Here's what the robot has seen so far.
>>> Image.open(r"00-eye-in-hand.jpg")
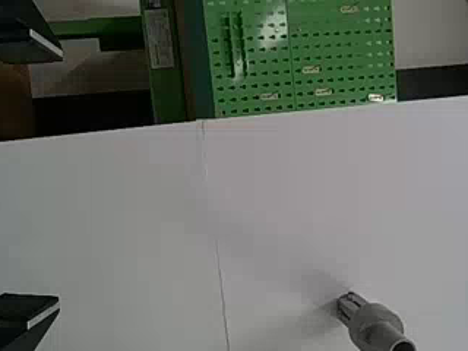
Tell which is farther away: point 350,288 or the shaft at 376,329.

point 350,288

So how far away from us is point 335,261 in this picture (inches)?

about 19.4 inches

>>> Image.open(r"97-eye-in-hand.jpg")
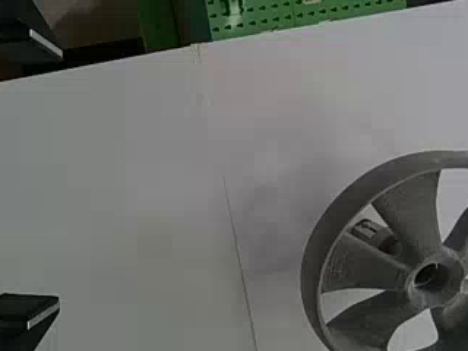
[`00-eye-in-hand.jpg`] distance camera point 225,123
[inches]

about 17.3 inches

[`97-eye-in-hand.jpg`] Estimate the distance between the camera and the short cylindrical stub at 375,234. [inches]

about 17.4 inches

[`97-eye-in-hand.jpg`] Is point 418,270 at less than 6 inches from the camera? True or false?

false

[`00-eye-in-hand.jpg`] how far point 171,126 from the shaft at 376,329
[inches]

about 14.8 inches

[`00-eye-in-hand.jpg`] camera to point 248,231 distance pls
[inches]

about 18.0 inches

